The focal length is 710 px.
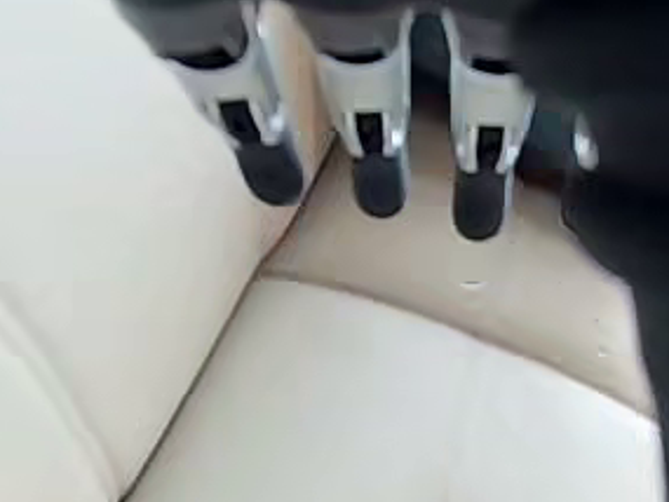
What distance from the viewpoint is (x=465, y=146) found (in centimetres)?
16.7

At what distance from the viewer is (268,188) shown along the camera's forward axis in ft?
0.61

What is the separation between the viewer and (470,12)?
0.07m

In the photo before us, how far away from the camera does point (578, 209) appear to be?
61mm

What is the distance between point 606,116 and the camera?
0.05 meters

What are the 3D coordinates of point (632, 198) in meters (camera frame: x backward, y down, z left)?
(-0.055, -0.004, -0.024)

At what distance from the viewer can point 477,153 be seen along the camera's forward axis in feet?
0.55

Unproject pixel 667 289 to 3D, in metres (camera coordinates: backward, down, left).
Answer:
(-0.053, 0.003, -0.026)

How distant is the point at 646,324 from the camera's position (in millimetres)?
58

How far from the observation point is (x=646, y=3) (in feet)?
0.16

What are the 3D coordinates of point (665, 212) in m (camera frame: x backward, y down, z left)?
(-0.052, -0.003, -0.026)

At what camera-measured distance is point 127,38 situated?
14.61 inches
